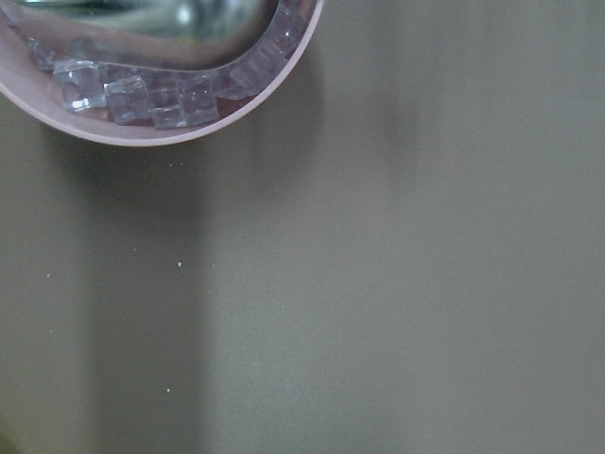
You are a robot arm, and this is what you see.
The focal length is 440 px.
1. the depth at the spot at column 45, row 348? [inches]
13.1 inches
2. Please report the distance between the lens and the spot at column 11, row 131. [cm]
31.8 centimeters
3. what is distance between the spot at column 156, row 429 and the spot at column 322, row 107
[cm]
27.9 centimeters
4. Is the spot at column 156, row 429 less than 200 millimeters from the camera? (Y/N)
N
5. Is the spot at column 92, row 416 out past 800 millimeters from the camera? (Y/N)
N
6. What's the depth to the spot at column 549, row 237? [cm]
33.3 centimeters
